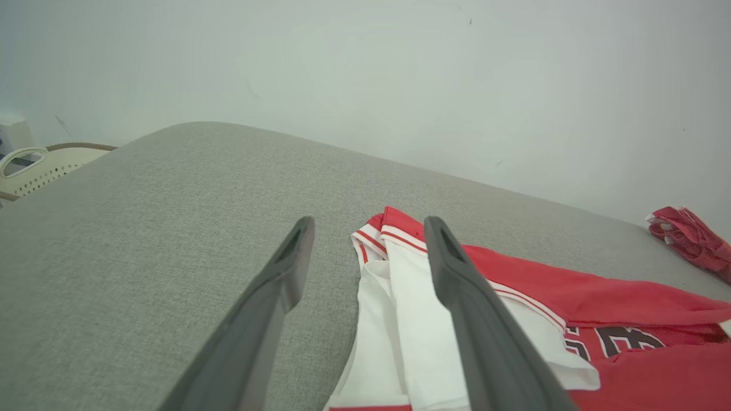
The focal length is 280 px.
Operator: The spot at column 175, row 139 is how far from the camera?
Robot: In camera coordinates, the spot at column 175, row 139 has a depth of 35.5 centimetres.
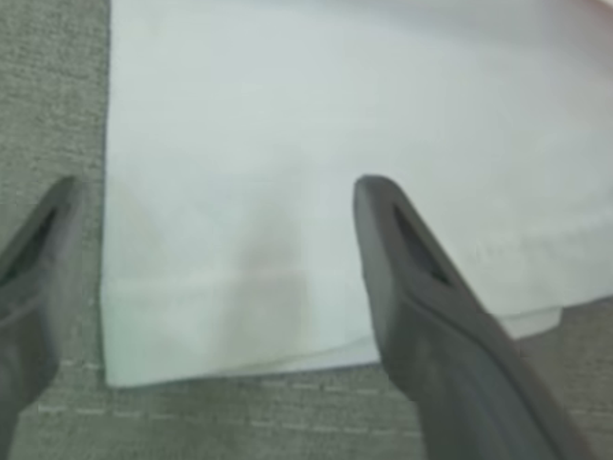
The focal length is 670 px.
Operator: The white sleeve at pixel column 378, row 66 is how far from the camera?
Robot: In camera coordinates, the white sleeve at pixel column 378, row 66 has a depth of 13.0 centimetres.
